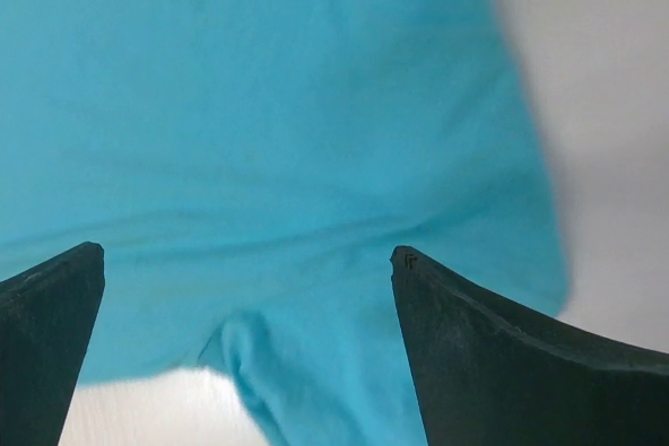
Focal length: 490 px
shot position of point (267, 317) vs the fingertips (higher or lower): lower
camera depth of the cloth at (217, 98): 11 inches
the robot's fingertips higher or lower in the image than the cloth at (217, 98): lower
